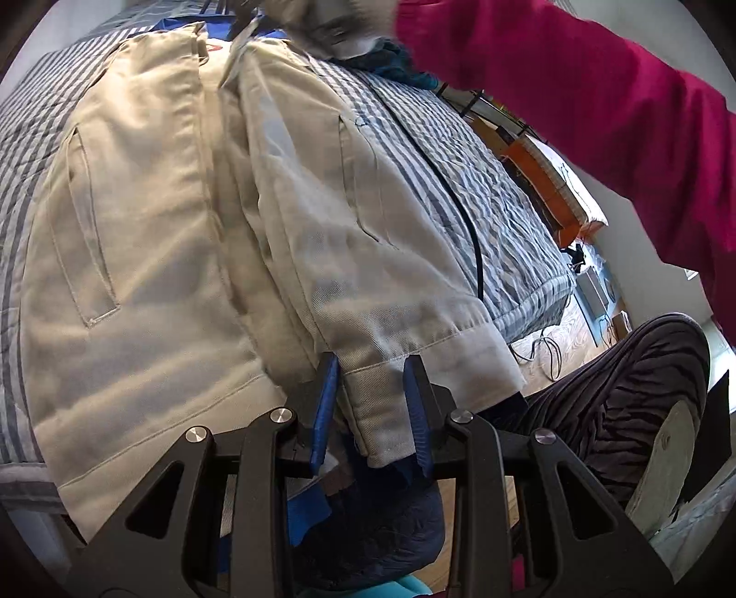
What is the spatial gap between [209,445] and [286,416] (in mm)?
26

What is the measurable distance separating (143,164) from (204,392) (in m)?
0.170

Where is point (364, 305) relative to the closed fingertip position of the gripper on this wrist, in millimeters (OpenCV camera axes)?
(-2, -28, 5)

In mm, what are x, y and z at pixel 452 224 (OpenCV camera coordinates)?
(90, -73, 289)

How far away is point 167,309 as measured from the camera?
0.389ft

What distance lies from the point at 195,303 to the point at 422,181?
0.873 ft

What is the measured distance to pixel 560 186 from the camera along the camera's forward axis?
4.393ft

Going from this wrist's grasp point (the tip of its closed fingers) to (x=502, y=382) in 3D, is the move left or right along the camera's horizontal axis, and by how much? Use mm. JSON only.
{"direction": "right", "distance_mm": 78}

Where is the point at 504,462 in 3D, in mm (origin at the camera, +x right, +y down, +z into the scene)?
(38, 48, 62)

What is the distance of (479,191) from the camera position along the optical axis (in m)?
0.362

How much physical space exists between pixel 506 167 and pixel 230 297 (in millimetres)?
1967

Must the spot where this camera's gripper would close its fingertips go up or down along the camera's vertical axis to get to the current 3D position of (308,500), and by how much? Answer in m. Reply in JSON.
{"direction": "down", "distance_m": 0.068}

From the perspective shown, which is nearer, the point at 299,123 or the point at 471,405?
the point at 471,405

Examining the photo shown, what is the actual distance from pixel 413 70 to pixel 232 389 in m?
0.639

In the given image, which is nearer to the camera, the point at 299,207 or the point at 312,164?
the point at 299,207

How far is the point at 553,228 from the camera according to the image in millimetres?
1443

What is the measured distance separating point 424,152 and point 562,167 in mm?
1903

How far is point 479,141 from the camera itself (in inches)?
19.41

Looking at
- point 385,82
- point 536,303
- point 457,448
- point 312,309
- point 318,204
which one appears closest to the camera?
point 457,448

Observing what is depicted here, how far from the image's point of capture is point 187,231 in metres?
0.142

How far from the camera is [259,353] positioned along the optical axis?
12.8 centimetres

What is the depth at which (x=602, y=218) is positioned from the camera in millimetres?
1671

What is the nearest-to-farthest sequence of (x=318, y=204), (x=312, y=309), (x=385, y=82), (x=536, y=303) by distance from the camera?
(x=312, y=309), (x=318, y=204), (x=536, y=303), (x=385, y=82)

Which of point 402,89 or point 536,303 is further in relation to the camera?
point 402,89

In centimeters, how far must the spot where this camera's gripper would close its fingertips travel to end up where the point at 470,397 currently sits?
6.0

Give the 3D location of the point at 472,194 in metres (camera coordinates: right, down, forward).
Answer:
(0.137, -0.130, 0.344)

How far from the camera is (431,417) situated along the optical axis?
8.0 centimetres
